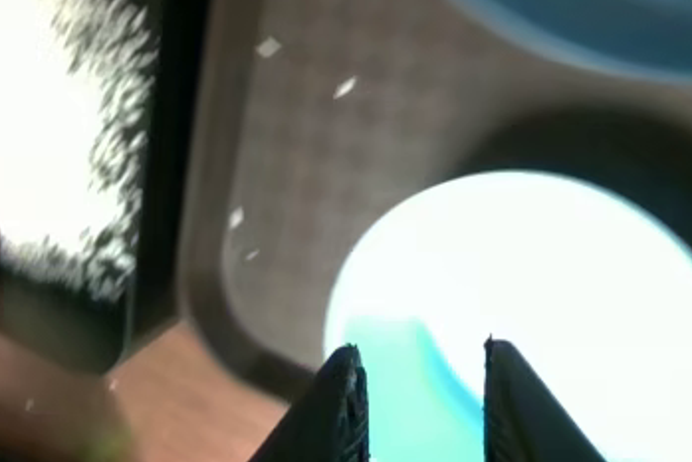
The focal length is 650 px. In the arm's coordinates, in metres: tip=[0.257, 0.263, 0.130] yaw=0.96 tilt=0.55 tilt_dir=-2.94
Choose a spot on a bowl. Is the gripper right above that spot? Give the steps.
Bowl: pixel (520, 256)
Where the gripper would land: (572, 246)
Error right in the picture ~ -0.018 m
Error up in the picture ~ -0.006 m
Picture right, in the arm's axes = (cos(yaw), sin(yaw)) = (cos(0.96), sin(0.96)) = (0.574, 0.819)
Picture up, in the arm's axes = (-sin(yaw), cos(yaw)) = (-0.819, 0.574)
Move = error right * picture right + error up * picture up = -0.018 * (0.574, 0.819) + (-0.006) * (-0.819, 0.574) = (-0.005, -0.018) m
Goal = tip + move = (0.257, 0.263) + (-0.005, -0.018) = (0.252, 0.245) m
Length of the move = sqrt((-0.005)**2 + (-0.018)**2) = 0.019 m
Lined up (within 0.02 m)? 0.019 < 0.02, so yes
